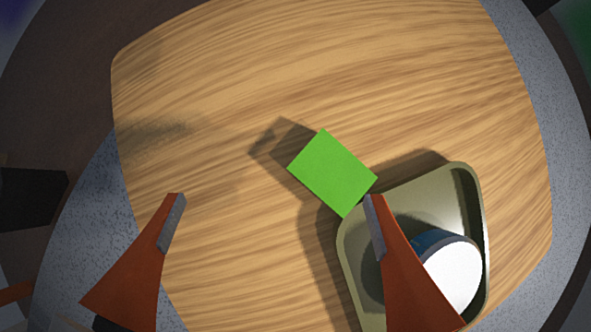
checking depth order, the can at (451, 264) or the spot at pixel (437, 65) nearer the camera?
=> The can at (451, 264) is closer.
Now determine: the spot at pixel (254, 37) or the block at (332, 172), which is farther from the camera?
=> The spot at pixel (254, 37), by depth.
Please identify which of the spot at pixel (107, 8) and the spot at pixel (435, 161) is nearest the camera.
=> The spot at pixel (435, 161) is in front.
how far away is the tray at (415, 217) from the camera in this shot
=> 159 mm, roughly.
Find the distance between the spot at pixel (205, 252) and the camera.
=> About 160 mm.
